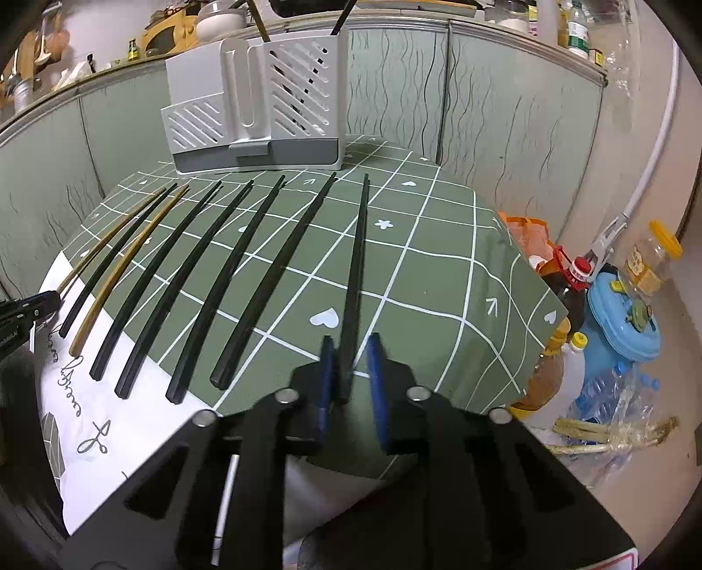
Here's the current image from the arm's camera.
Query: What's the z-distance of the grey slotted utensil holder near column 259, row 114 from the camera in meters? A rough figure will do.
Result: Around 0.25 meters
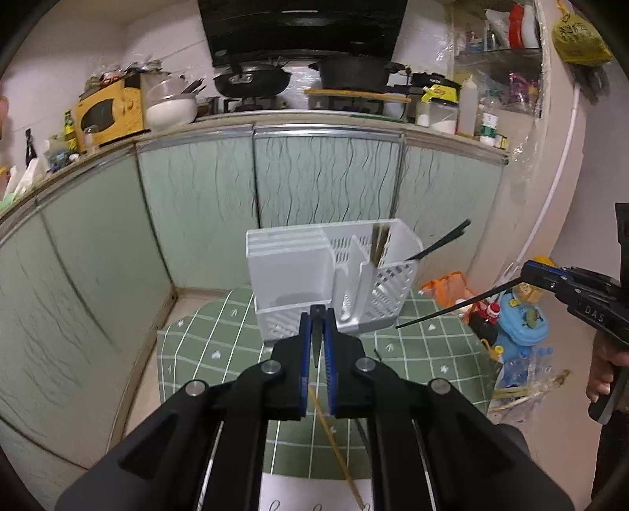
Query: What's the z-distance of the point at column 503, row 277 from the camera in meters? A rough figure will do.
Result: Around 0.70 meters
